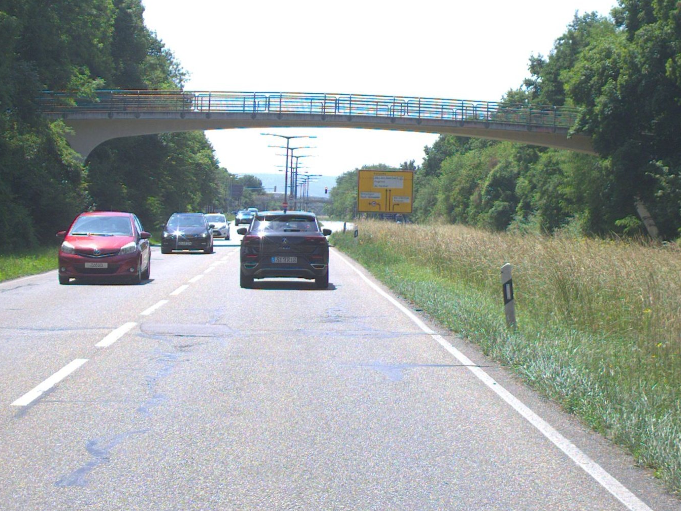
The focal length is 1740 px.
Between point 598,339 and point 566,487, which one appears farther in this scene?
point 598,339

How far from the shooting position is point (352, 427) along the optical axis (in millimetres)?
12211

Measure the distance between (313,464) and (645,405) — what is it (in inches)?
137

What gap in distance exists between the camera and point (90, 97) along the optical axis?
2857 inches

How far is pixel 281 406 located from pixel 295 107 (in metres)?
66.8

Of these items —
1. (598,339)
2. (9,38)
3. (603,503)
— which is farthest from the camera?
(9,38)

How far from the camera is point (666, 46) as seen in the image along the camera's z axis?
7284 cm

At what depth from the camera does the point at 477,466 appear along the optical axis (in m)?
10.3

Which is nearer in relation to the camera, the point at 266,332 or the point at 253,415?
the point at 253,415

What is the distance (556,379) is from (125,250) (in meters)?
22.4

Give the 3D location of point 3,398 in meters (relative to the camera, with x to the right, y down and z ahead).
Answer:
(-2.66, 1.13, 13.69)

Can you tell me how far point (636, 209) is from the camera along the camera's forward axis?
7990 centimetres

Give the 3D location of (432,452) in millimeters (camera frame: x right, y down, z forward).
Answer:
(580, 1239, 11031)

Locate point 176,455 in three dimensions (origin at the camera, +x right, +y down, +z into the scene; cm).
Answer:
(-102, 124, 1080)

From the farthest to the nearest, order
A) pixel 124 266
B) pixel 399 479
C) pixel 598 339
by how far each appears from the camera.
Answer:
1. pixel 124 266
2. pixel 598 339
3. pixel 399 479

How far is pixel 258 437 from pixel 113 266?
25.1m

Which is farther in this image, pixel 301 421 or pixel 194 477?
pixel 301 421

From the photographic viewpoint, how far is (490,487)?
31.7 ft

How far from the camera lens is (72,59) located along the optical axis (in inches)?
2703

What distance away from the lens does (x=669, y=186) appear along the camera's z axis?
73.1m

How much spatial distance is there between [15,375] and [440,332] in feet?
24.7

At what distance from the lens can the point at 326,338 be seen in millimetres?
20667

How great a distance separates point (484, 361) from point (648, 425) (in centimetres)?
621
